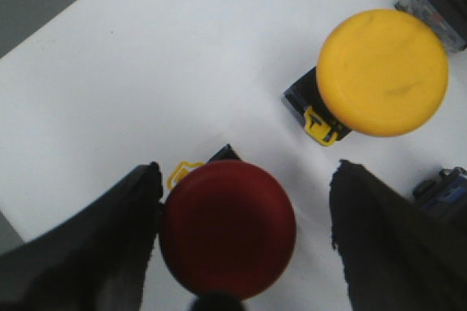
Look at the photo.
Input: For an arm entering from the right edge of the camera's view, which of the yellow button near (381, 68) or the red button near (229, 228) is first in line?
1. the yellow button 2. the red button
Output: 1.
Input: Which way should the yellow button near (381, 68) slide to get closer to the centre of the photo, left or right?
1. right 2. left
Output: 2.
